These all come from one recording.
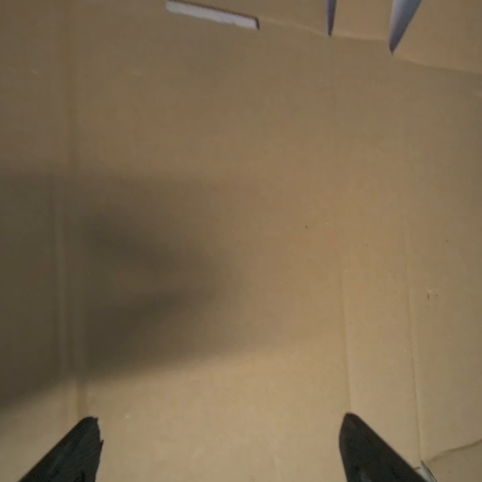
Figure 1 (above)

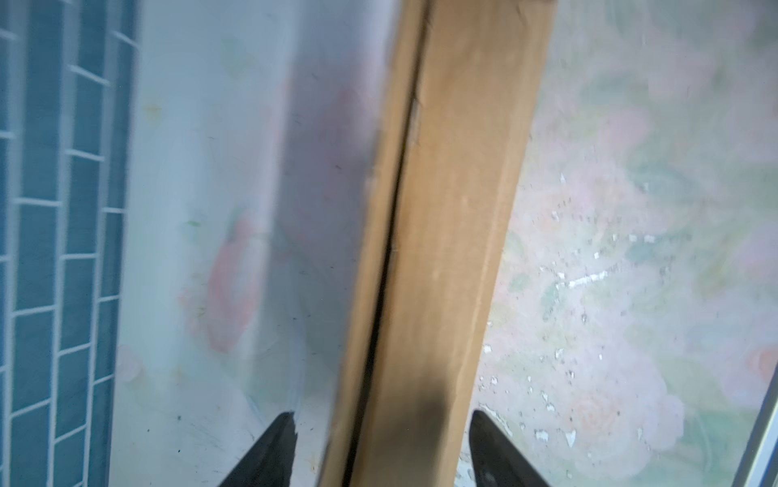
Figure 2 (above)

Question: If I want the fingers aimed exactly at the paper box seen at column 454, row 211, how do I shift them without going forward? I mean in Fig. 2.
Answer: right: 3 centimetres, then up: 6 centimetres

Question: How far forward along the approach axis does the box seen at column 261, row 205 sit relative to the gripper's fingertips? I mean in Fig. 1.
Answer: 11 centimetres

